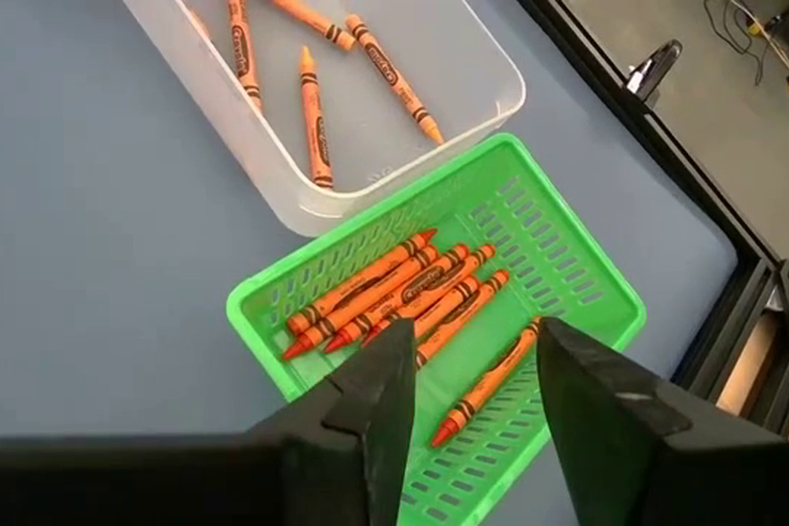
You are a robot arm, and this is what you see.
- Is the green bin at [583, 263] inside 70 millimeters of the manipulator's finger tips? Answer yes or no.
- No.
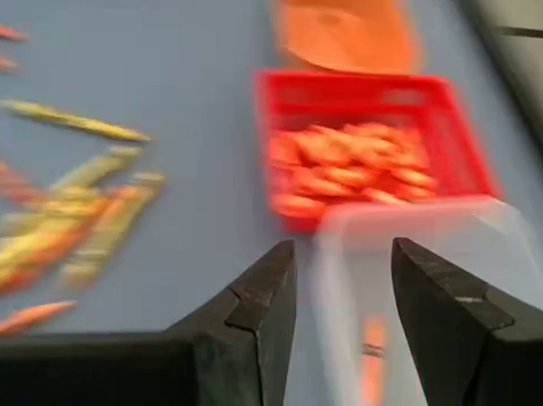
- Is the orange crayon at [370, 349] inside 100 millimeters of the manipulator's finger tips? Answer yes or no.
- No.
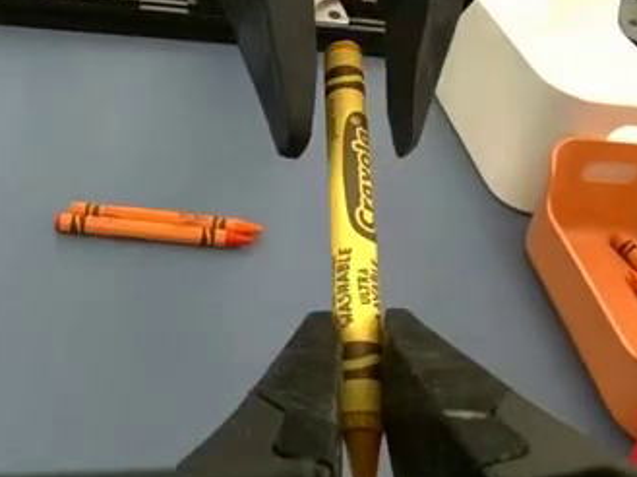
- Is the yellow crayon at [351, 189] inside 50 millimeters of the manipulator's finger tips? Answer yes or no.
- Yes.
